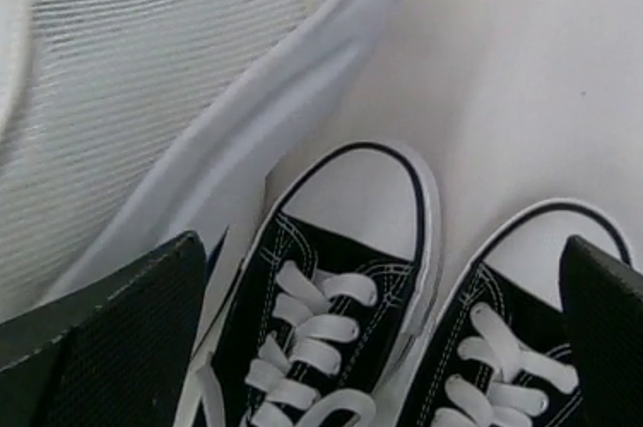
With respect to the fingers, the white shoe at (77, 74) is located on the left.
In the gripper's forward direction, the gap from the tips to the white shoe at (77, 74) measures 16 millimeters.
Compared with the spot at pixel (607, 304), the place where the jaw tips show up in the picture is higher.
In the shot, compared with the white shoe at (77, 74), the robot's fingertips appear lower.
